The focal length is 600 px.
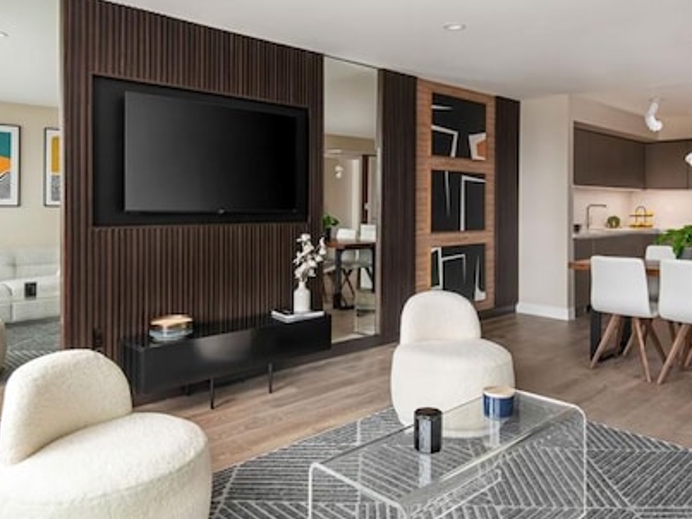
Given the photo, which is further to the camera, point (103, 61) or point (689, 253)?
point (689, 253)

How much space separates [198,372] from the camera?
3.75 metres

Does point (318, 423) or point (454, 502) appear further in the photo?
point (318, 423)

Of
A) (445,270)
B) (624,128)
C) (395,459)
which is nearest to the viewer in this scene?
(395,459)

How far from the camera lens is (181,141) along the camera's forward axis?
397 cm

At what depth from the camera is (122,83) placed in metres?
3.75

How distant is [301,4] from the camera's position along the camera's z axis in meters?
3.59

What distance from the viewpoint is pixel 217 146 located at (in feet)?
13.6

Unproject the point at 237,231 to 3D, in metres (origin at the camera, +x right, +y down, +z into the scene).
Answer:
(-0.77, -0.21, 4.35)

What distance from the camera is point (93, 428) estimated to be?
2.24m

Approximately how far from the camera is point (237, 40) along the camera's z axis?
4.25 meters

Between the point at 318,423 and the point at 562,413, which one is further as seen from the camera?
the point at 318,423

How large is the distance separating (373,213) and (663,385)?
2.72 meters

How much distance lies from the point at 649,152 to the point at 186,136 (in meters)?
6.97

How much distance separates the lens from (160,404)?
155 inches

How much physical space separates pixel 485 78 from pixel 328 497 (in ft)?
14.0

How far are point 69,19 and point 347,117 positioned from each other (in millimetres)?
2514

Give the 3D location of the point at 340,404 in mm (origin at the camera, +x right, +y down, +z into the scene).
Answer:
(-25, 910, 3868)

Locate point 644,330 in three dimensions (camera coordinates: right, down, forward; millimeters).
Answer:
(2411, 573, 4738)

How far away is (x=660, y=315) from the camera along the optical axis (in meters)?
4.18

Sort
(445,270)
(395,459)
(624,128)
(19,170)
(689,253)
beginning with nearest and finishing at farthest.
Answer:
(395,459), (19,170), (689,253), (445,270), (624,128)

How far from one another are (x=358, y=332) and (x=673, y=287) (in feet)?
8.52

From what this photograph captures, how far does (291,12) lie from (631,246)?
5.70 m
